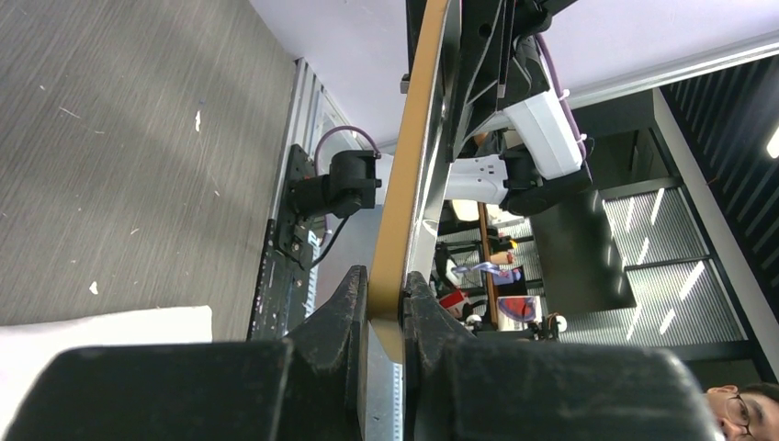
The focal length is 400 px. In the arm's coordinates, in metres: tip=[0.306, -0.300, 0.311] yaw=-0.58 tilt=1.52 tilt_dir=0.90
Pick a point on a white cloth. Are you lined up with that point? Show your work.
White cloth: at (33, 344)
Going straight down, the gripper lands: left of the image
Error right in the image ~ 0.021 m
Error up in the image ~ 0.012 m
Image right, in the arm's axes = (cos(yaw), sin(yaw)) = (cos(-0.58), sin(-0.58)) = (0.836, -0.548)
Image up, in the arm's axes = (-sin(yaw), cos(yaw)) = (0.548, 0.836)
Move = error right * image right + error up * image up = 0.021 * (0.836, -0.548) + 0.012 * (0.548, 0.836) = (0.024, -0.001) m
Goal = tip + move = (0.306, -0.300) + (0.024, -0.001) = (0.330, -0.301) m
Distance to move = sqrt(0.024**2 + (-0.001)**2) = 0.024 m
Lined up (within 0.02 m)? 0.024 >= 0.02, so no
